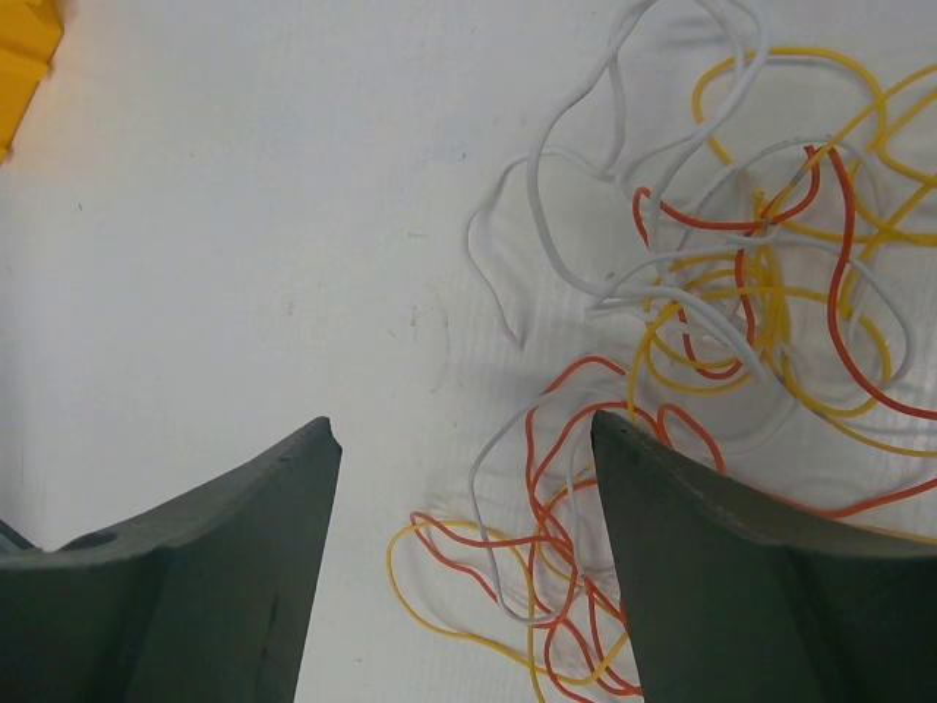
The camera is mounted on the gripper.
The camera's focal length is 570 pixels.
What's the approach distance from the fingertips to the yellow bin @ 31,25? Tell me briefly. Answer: About 32.8 centimeters along the axis.
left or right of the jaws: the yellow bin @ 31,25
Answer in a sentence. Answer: The answer is left.
